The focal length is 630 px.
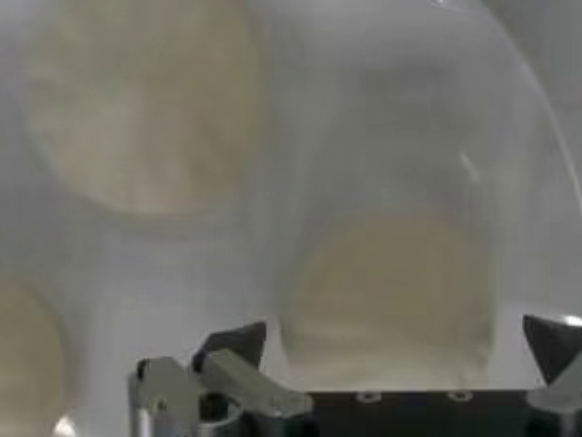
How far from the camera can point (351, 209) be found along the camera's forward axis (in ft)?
0.785

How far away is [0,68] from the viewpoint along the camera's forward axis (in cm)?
21.8

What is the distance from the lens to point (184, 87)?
0.228 metres

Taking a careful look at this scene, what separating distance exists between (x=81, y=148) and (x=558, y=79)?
0.187 meters

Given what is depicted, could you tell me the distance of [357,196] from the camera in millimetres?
239

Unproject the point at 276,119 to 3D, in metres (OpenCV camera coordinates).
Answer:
(-0.005, -0.036, 0.233)

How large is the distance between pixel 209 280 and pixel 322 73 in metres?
0.086

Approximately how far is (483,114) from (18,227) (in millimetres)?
170

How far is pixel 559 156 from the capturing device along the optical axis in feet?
0.755

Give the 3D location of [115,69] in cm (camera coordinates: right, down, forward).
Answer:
(-5.9, -5.1, 22.4)

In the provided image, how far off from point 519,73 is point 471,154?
0.035 m

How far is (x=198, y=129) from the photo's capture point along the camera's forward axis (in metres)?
0.231

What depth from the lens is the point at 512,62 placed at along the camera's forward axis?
0.736 ft

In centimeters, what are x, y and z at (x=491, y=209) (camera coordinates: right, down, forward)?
(7.8, -0.3, 23.9)

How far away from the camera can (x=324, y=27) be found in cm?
22.7

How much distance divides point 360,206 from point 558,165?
78 mm

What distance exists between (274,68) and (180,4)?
3.9 centimetres

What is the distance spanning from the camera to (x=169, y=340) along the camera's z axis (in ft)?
0.781
